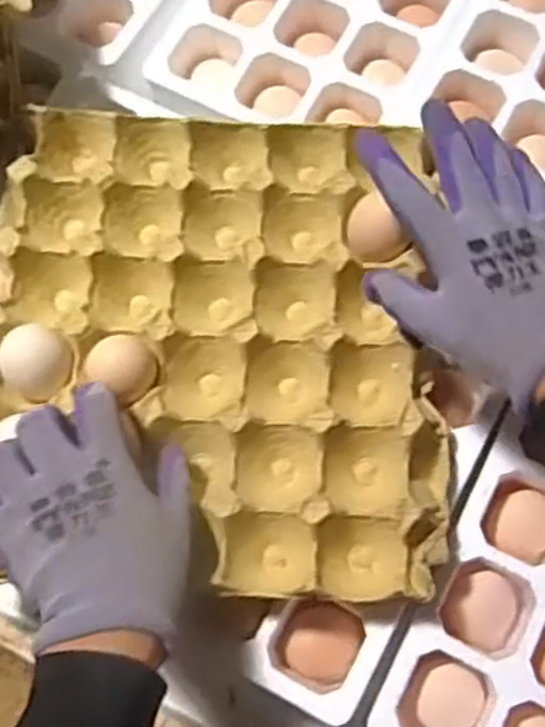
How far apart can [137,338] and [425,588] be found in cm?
21.8

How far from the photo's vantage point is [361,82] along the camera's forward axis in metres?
0.589

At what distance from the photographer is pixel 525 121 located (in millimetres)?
590

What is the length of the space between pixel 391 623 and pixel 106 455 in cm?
18.7

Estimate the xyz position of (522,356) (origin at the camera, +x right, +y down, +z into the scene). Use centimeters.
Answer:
(11.8, -0.3, 38.0)

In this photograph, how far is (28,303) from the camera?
0.558 meters

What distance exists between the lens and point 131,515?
1.379ft

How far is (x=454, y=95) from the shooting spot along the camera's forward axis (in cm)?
60.4

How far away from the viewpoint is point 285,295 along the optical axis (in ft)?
1.761

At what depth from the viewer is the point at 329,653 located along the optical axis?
0.499 meters

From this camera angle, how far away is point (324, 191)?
1.719ft

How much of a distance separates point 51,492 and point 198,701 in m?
0.197

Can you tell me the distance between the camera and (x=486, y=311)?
393 mm

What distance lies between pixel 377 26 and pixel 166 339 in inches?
11.78

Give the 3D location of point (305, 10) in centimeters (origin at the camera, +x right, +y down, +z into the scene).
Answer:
(2.8, -27.3, 64.5)

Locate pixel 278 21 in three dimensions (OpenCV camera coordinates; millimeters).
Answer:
(7, -255, 623)

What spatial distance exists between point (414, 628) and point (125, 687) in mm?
177

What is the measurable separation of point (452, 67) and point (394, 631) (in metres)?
0.386
